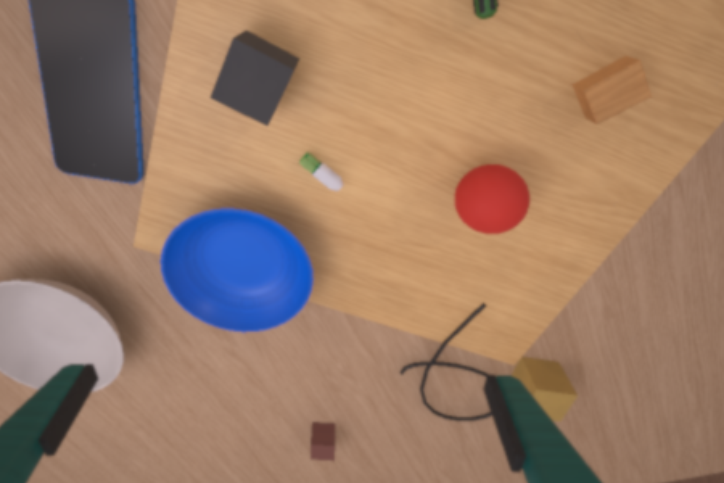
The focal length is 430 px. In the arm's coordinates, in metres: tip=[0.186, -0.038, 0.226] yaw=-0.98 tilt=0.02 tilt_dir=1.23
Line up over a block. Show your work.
Block: at (255, 76)
Where the gripper would land: (327, 85)
Offset right in the image ≈ -0.048 m
Offset up in the image ≈ 0.016 m
Image right, in the arm's axes = (cos(yaw), sin(yaw)) = (cos(-0.98), sin(-0.98)) = (0.557, -0.830)
Image up, in the arm's axes = (-sin(yaw), cos(yaw)) = (0.830, 0.557)
Move = offset right * image right + offset up * image up = -0.048 * (0.557, -0.830) + 0.016 * (0.830, 0.557) = (-0.013, 0.049) m
Goal = tip + move = (0.186, -0.038) + (-0.013, 0.049) = (0.173, 0.011) m
Length of the move = sqrt((-0.013)^2 + 0.049^2) = 0.051 m
Lined up before the move (within 0.02 m)? 0.051 >= 0.02, so no
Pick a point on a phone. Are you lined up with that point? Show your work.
Phone: at (89, 74)
Where the gripper would land: (327, 85)
Offset right in the image ≈ -0.187 m
Offset up in the image ≈ 0.010 m
Image right, in the arm's axes = (cos(yaw), sin(yaw)) = (cos(-0.98), sin(-0.98)) = (0.557, -0.830)
Image up, in the arm's axes = (-sin(yaw), cos(yaw)) = (0.830, 0.557)
Move = offset right * image right + offset up * image up = -0.187 * (0.557, -0.830) + 0.010 * (0.830, 0.557) = (-0.096, 0.161) m
Goal = tip + move = (0.186, -0.038) + (-0.096, 0.161) = (0.090, 0.123) m
Length of the move = sqrt((-0.096)^2 + 0.161^2) = 0.187 m
Lined up (within 0.02 m)? 0.187 >= 0.02, so no
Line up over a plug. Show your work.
Plug: at (320, 171)
Where the gripper would land: (327, 85)
Offset right in the image ≈ -0.005 m
Offset up in the image ≈ -0.069 m
Image right, in the arm's axes = (cos(yaw), sin(yaw)) = (cos(-0.98), sin(-0.98)) = (0.557, -0.830)
Image up, in the arm's axes = (-sin(yaw), cos(yaw)) = (0.830, 0.557)
Move = offset right * image right + offset up * image up = -0.005 * (0.557, -0.830) + (-0.069) * (0.830, 0.557) = (-0.060, -0.034) m
Goal = tip + move = (0.186, -0.038) + (-0.060, -0.034) = (0.126, -0.072) m
Length of the move = sqrt((-0.060)^2 + (-0.034)^2) = 0.069 m
Lined up before the move (within 0.02 m)? 0.069 >= 0.02, so no
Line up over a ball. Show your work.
Ball: at (491, 198)
Where the gripper would land: (327, 85)
Offset right in the image ≈ 0.123 m
Offset up in the image ≈ -0.072 m
Image right, in the arm's axes = (cos(yaw), sin(yaw)) = (cos(-0.98), sin(-0.98)) = (0.557, -0.830)
Image up, in the arm's axes = (-sin(yaw), cos(yaw)) = (0.830, 0.557)
Move = offset right * image right + offset up * image up = 0.123 * (0.557, -0.830) + (-0.072) * (0.830, 0.557) = (0.009, -0.142) m
Goal = tip + move = (0.186, -0.038) + (0.009, -0.142) = (0.195, -0.180) m
Length of the move = sqrt(0.009^2 + (-0.142)^2) = 0.142 m
Lined up before the move (within 0.02 m)? 0.142 >= 0.02, so no
